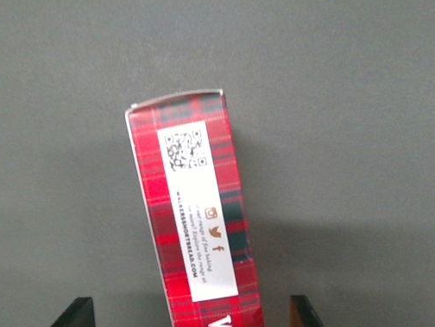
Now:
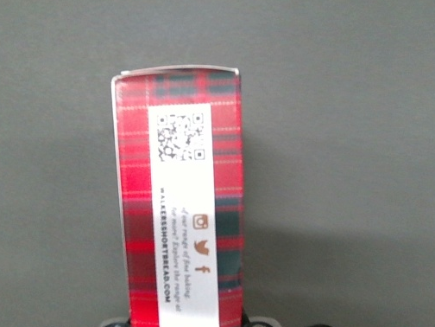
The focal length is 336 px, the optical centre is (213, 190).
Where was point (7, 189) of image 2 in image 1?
[51, 184]
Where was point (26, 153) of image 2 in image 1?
[66, 150]
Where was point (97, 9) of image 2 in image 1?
[126, 15]
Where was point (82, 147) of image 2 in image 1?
[117, 143]
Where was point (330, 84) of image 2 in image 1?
[344, 75]
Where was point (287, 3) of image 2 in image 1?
[302, 0]
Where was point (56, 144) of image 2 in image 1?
[93, 140]
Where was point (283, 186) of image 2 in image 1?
[302, 172]
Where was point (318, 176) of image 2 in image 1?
[334, 161]
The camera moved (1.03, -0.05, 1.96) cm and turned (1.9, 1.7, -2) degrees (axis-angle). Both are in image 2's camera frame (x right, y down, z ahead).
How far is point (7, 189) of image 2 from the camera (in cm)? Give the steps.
Match in image 1: (51, 184)
Lens distortion: small
With the camera's turn undone = (51, 184) rotated by (-1.9, -1.7, 2) degrees = (39, 189)
Parallax in x = 39 − 7 = 32 px
Pixels from centre = 39 − 213 = -174 px
Depth = (focal length × move right − pixels from centre × move ahead) ÷ parallax = (336 × 1.03 − (-174) × 1.96) ÷ 32 = (346.08 − (-341.04)) ÷ 32 = 687.12 ÷ 32 = 21.5 cm
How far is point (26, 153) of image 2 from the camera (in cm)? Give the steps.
Match in image 1: (66, 150)
Lens distortion: small
With the camera's turn undone = (66, 150) rotated by (-1.9, -1.7, 2) degrees = (56, 155)
Parallax in x = 56 − 26 = 30 px
Pixels from centre = 56 − 213 = -157 px
Depth = (focal length × move right − pixels from centre × move ahead) ÷ parallax = (336 × 1.03 − (-157) × 1.96) ÷ 30 = (346.08 − (-307.72)) ÷ 30 = 653.8 ÷ 30 = 21.8 cm
